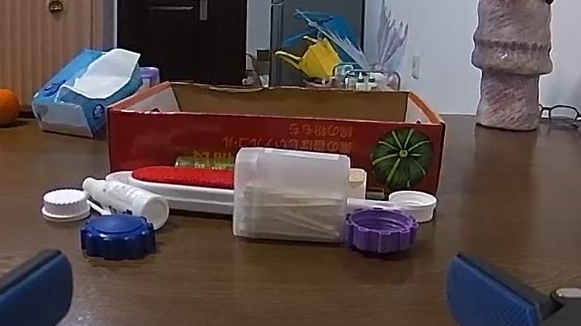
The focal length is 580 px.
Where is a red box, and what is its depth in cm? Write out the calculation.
Location: (391, 136)
Opposite edges: (107, 128), (443, 143)
Apparent span = sqrt((443 - 107)^2 + (143 - 128)^2) = 336 px
True span: about 32.3 cm
Depth = focal length * true span / apparent span = 580 * 32.3 / 336 = 55.8 cm
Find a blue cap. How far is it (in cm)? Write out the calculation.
Location: (111, 237)
Opposite edges: (80, 237), (155, 237)
Apparent span = 155 - 80 = 75 px
True span: about 5.2 cm
Depth = focal length * true span / apparent span = 580 * 5.2 / 75 = 40.2 cm
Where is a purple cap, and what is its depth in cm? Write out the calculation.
Location: (374, 230)
Opposite edges: (343, 231), (415, 231)
Apparent span = 415 - 343 = 72 px
True span: about 5.2 cm
Depth = focal length * true span / apparent span = 580 * 5.2 / 72 = 41.9 cm
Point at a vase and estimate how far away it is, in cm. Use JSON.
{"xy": [511, 56], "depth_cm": 83.1}
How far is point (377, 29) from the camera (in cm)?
298.2
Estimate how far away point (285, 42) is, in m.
3.30
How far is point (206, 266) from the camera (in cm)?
37.6
